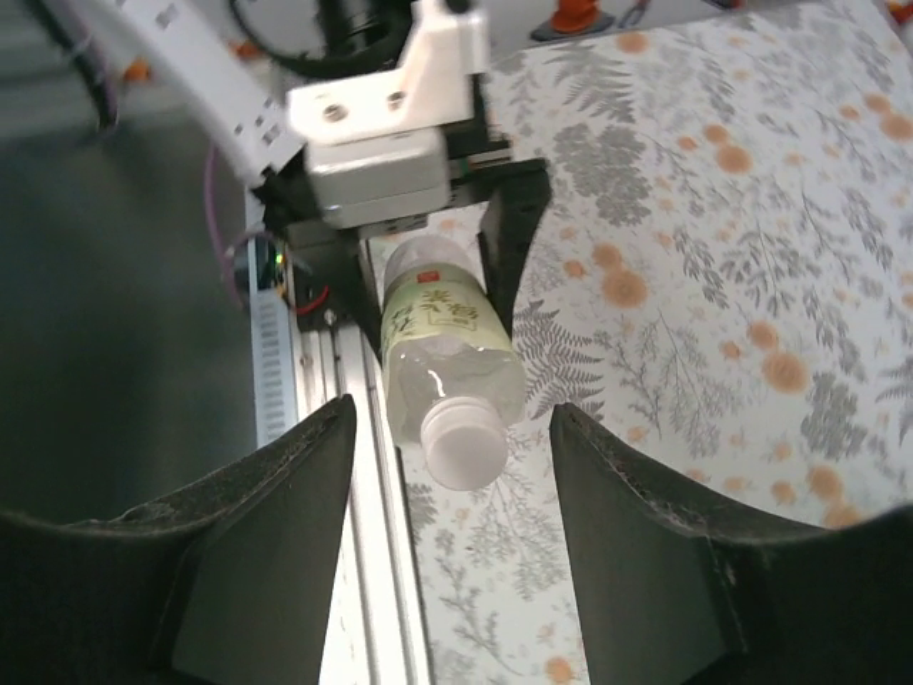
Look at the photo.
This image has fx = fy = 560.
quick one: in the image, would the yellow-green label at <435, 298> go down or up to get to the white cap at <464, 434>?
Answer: down
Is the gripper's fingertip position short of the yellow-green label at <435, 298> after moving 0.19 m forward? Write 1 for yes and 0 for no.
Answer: 0
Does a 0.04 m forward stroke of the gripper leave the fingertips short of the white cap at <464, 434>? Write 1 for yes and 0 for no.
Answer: 0
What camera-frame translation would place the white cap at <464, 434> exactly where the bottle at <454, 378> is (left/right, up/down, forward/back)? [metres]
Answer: left 0.004 m; up 0.017 m; forward 0.030 m
